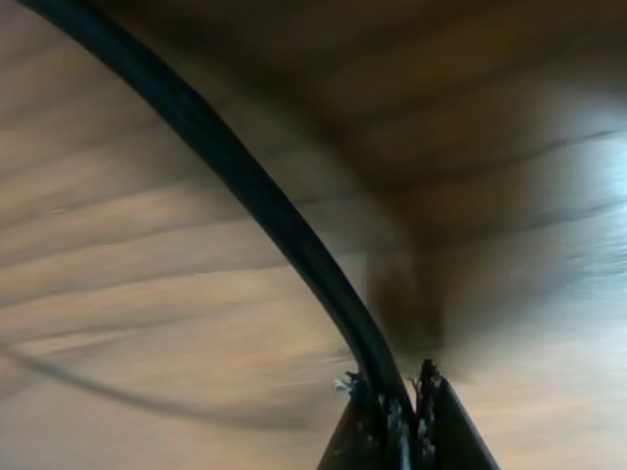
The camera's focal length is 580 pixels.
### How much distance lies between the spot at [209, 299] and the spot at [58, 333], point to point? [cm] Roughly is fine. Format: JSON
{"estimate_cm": 4}

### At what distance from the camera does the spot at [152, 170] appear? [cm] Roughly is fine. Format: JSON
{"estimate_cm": 9}

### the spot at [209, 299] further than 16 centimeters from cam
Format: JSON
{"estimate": false}

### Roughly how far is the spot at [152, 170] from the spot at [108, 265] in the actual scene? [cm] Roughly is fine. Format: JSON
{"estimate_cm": 3}

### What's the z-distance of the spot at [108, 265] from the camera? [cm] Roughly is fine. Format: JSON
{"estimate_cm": 11}

